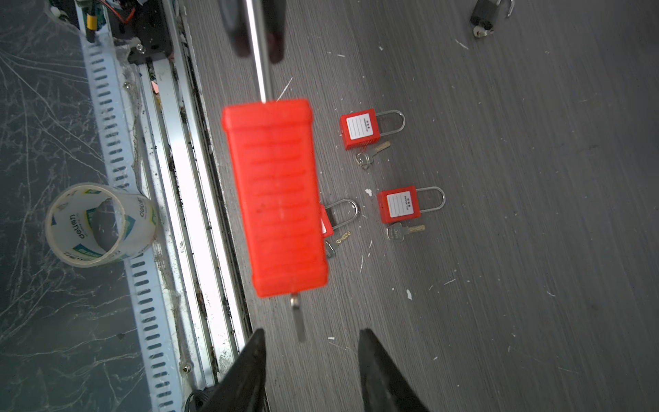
**How far away from the viewer does the point at <424, 379> sit? Reply in plain English.**
As far as I can tell, the point at <424, 379> is 11.7 inches from the camera.

**What distance is there between the point at <59, 303> and the point at <325, 91>? Reply in plain English.**
The point at <325, 91> lies at a distance from the point at <59, 303> of about 17.0 inches.

**Let me check the distance from the point at <328, 288> to the point at <424, 379>. Reply in plain English.**
Taking depth into account, the point at <328, 288> and the point at <424, 379> are 6.5 inches apart.

**How far back from the lens is the point at <325, 91>? Reply in plain English.**
Along the camera's viewing axis, the point at <325, 91> is 12.7 inches out.

**Find the depth of the point at <75, 182>. Reply in plain English.**
The point at <75, 182> has a depth from the camera of 11.9 inches.

**What's the depth to the point at <161, 291>? Reply in plain English.**
The point at <161, 291> lies at roughly 11.6 inches from the camera.

**Report the depth value at the point at <328, 288>. Reply in plain English.**
The range from the camera to the point at <328, 288> is 11.9 inches.

**Distance, the point at <161, 291> to the point at <334, 144>? Reply in plain English.**
The Euclidean distance from the point at <161, 291> to the point at <334, 144> measures 11.3 inches.

